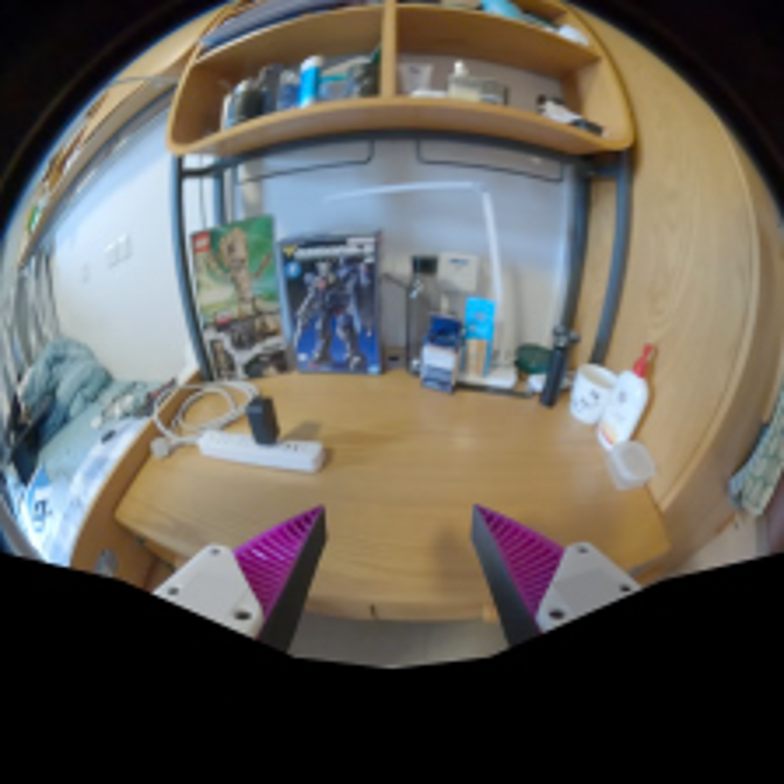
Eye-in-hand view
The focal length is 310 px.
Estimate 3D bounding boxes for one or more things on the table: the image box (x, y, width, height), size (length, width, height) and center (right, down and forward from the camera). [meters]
white power strip: [200, 430, 126, 42]; [0.230, 0.035, 0.027]; [-0.216, 0.100, 0.448] m

